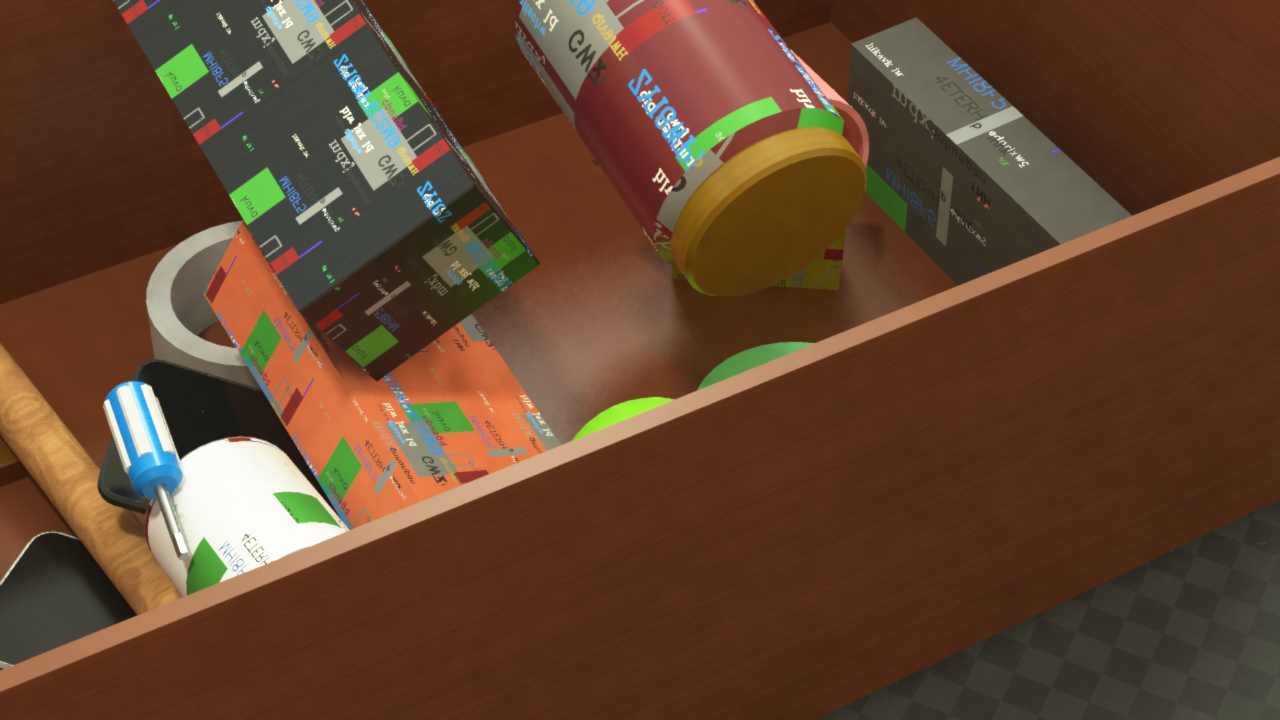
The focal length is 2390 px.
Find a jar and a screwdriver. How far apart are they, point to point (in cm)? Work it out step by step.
Jar: pixel (701, 131), depth ≈ 89.4 cm
Screwdriver: pixel (147, 450), depth ≈ 91.5 cm
Offset in the image plane ≈ 24.3 cm
Depth offset = 91.5 - 89.4 = 2.1 cm
Distance = √(offset in the image plane² + depth offset²) = √(24.3² + 2.1²) = 24.4 cm
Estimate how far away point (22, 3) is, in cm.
104.0
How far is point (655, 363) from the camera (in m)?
1.13
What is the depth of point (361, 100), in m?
0.92
